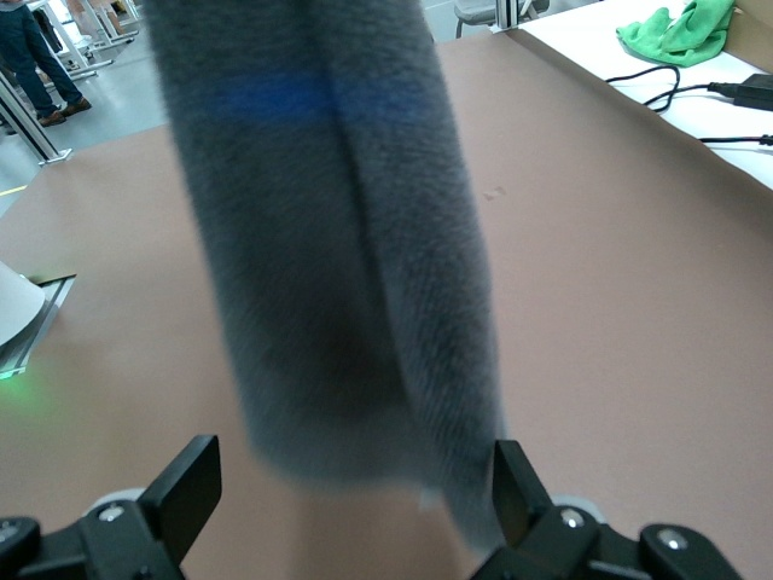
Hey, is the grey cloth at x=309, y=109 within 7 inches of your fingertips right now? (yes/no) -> Yes.
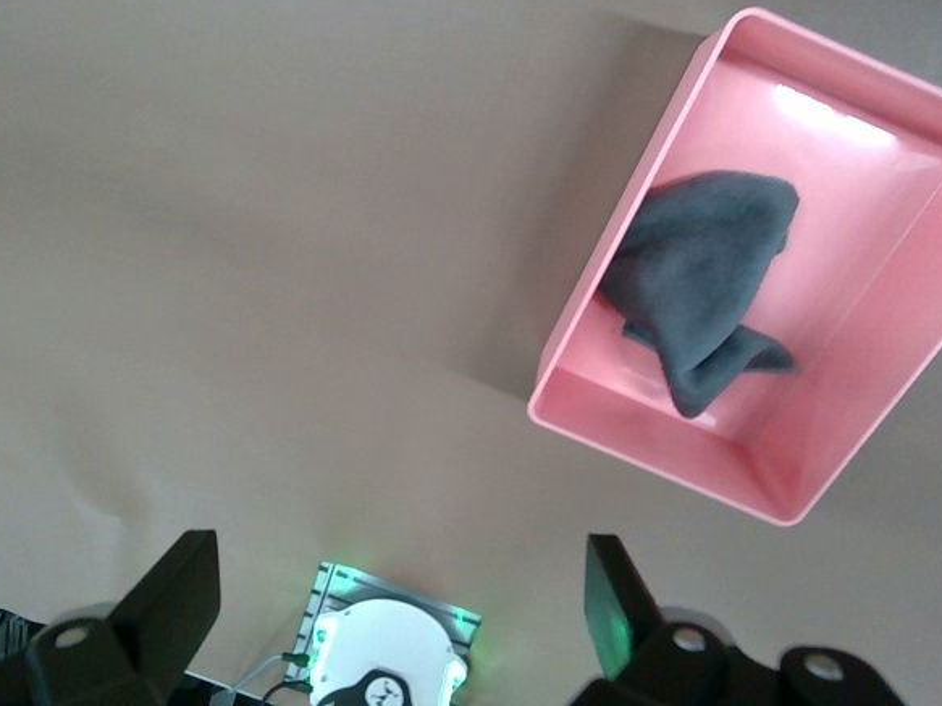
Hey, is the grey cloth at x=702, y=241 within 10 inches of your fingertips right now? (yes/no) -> No.
